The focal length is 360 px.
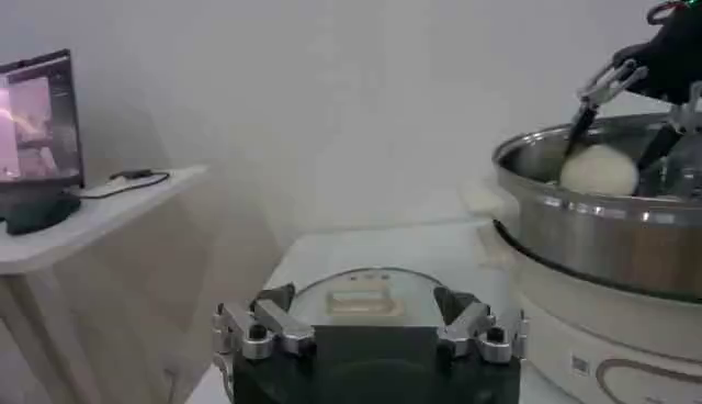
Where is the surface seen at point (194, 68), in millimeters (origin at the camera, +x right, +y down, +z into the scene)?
(-328, -284, 767)

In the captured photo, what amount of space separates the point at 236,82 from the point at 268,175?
20.7cm

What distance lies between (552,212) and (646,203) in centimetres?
6.4

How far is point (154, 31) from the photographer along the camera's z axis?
0.756m

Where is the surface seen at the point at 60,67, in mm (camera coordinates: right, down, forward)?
(-560, -262, 698)

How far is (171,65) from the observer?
776 mm

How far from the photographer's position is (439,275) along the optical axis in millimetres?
595

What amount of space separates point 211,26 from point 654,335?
820 millimetres

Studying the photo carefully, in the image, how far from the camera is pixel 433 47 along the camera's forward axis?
65.2cm

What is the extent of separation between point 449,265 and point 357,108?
1.149 ft

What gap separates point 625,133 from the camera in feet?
1.427

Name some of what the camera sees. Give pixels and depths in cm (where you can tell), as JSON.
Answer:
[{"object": "cover", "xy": [357, 283]}, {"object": "screen", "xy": [38, 121], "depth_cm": 74.3}]

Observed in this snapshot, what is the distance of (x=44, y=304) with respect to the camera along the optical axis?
1.194m

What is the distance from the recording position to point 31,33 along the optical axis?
820mm

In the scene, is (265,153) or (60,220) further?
(265,153)

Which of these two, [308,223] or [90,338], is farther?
[90,338]

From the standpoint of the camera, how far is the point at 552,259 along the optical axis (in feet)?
1.000

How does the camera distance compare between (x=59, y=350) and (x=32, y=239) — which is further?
(x=59, y=350)
